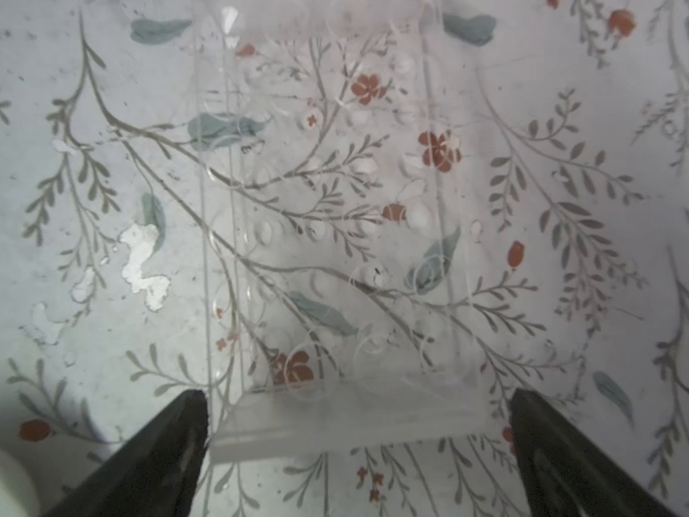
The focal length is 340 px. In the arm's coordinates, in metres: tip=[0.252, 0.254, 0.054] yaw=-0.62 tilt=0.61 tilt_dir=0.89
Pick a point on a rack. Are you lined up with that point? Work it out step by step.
Rack: at (329, 194)
Spot straight below the gripper: (353, 374)
Offset right in the picture: about -0.010 m
Offset up in the picture: about 0.063 m
Picture right, in the arm's axes = (cos(yaw), sin(yaw)) = (cos(-0.62), sin(-0.62)) = (0.814, -0.581)
Picture up, in the arm's axes = (-sin(yaw), cos(yaw)) = (0.581, 0.814)
Move = offset right * picture right + offset up * picture up = -0.010 * (0.814, -0.581) + 0.063 * (0.581, 0.814) = (0.028, 0.057) m
New position = tip + move = (0.252, 0.254) + (0.028, 0.057) = (0.280, 0.311) m
Length of the move = sqrt(0.028^2 + 0.057^2) = 0.064 m
Lined up (within 0.02 m)? 0.064 >= 0.02, so no
